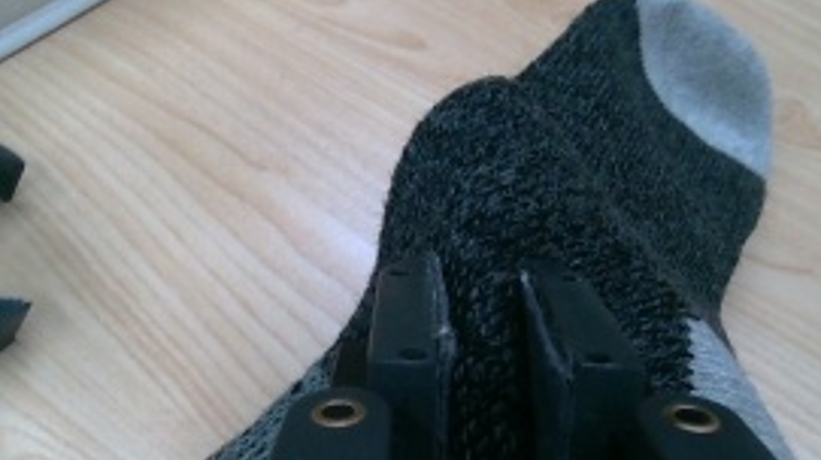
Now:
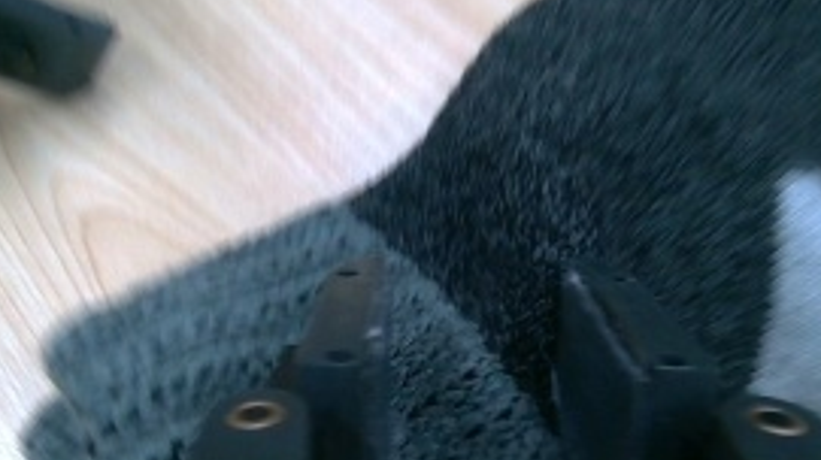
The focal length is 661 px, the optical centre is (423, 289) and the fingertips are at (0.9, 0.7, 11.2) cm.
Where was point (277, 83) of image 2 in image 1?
[163, 326]
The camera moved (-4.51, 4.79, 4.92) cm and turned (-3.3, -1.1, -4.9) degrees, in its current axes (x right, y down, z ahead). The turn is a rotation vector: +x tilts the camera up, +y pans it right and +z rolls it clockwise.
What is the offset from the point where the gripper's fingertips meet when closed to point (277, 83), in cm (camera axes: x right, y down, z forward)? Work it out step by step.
Same point in image 1: (163, 326)
Lens distortion: small
With the camera's turn undone = (163, 326) rotated by (3.3, 1.1, 4.9) degrees = (177, 266)
Parallax in y = 266 − 83 = 183 px
Pixels from centre = 266 − 289 = -23 px
Depth = (focal length × move down − pixels from centre × move ahead) ÷ parallax = (661 × 4.79 − (-23) × 4.92) ÷ 183 = (3166.19 − (-113.16)) ÷ 183 = 3279.35 ÷ 183 = 17.9 cm
Right of the camera = (x − centre x) × depth ÷ focal length = (277 − 423) × 17.9 ÷ 661 = -4.0 cm
Down from the camera = (y − centre y) × depth ÷ focal length = (83 − 289) × 17.9 ÷ 661 = -5.6 cm
Offset = (right, down, depth) − fingertips = (-4.0, -5.6, 17.9) − (0.9, 0.7, 11.2) = (-4.9, -6.3, 6.7) cm
Is that point where the fingertips would close? no
